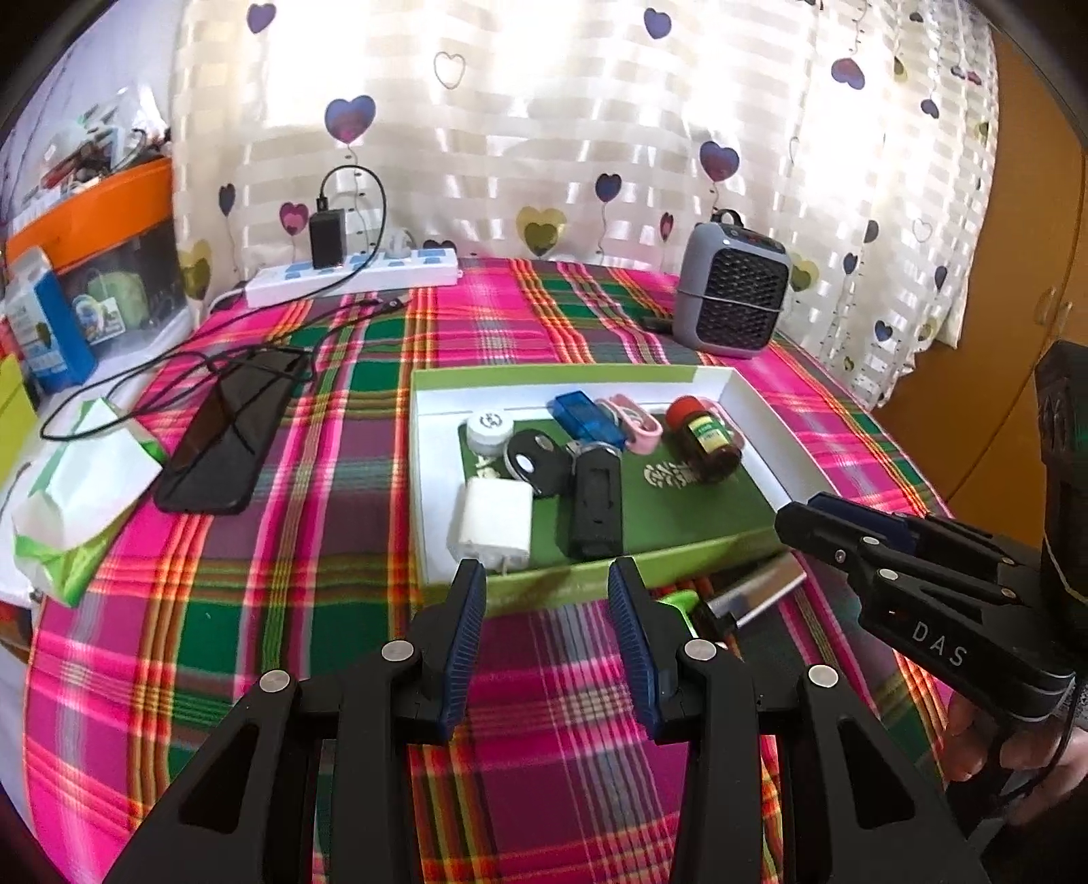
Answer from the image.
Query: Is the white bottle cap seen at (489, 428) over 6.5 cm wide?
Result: No
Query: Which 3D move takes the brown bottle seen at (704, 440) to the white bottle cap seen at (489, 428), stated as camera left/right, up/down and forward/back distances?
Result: 12.8 cm left, 0.6 cm up, 0.4 cm back
